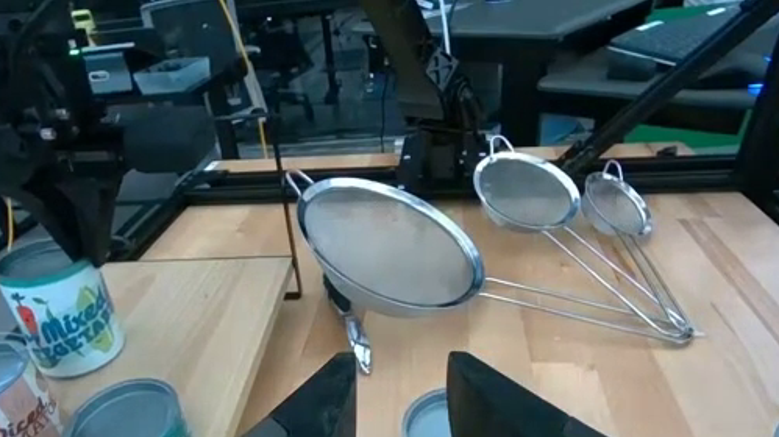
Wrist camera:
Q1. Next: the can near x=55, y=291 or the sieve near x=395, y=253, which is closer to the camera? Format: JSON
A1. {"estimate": "can"}

